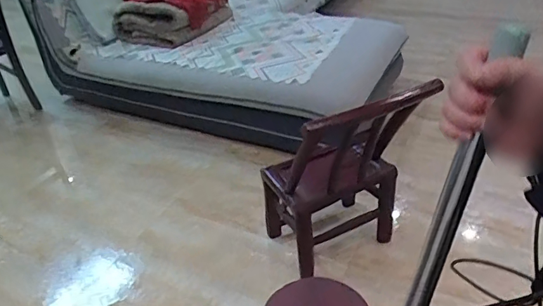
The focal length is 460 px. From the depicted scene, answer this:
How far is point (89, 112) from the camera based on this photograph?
258.1cm

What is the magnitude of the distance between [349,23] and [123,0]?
1163mm

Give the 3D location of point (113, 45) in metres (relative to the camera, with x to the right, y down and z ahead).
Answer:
(-0.791, -0.540, 2.295)

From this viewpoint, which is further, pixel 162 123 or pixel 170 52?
pixel 162 123

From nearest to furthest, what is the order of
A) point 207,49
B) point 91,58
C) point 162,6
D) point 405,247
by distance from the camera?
point 405,247, point 162,6, point 207,49, point 91,58

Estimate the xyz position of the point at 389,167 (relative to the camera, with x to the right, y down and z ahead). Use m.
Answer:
(0.390, 0.049, 1.516)

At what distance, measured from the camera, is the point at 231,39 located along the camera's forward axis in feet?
7.126

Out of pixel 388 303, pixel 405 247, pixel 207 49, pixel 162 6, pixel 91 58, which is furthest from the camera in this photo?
pixel 91 58

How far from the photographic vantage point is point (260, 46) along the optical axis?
2134mm

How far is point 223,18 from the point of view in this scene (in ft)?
7.388

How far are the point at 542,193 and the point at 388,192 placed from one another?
121.1 centimetres

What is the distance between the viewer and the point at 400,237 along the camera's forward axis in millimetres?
1696

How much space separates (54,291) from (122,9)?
4.021 ft

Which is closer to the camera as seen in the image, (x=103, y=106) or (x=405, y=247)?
(x=405, y=247)

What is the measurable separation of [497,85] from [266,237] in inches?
59.29

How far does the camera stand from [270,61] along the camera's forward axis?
204.7 centimetres

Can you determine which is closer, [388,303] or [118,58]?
[388,303]

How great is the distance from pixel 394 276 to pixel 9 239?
150.2 cm

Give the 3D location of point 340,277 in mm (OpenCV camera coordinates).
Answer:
(242, 436, 1609)

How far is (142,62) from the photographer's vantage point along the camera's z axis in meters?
2.289

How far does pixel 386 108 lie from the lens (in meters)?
1.180

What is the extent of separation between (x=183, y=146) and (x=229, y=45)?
543mm

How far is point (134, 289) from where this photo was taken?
1623 millimetres
